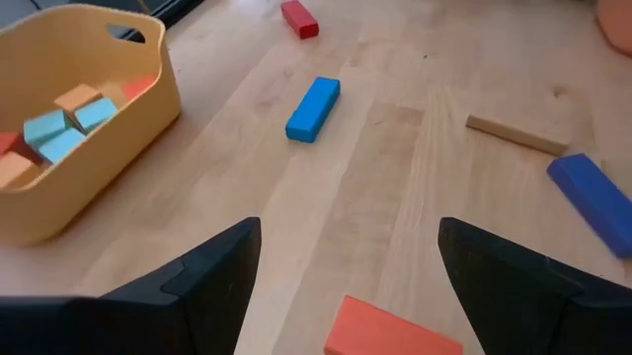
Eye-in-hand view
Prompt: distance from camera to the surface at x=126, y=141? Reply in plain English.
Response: The depth is 255 millimeters.

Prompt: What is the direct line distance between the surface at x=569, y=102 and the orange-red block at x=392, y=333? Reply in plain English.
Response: roughly 283 millimeters

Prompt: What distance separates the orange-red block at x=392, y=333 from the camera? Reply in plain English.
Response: The orange-red block at x=392, y=333 sits about 155 millimeters away.

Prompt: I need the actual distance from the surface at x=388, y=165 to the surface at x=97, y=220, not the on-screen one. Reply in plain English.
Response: Roughly 230 millimeters in a straight line.

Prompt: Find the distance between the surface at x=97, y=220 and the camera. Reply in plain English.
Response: Around 241 millimeters.

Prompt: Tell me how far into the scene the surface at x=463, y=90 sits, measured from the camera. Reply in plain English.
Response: The surface at x=463, y=90 sits about 313 millimeters away.

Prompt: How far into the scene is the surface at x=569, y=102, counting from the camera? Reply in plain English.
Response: 294 millimeters.

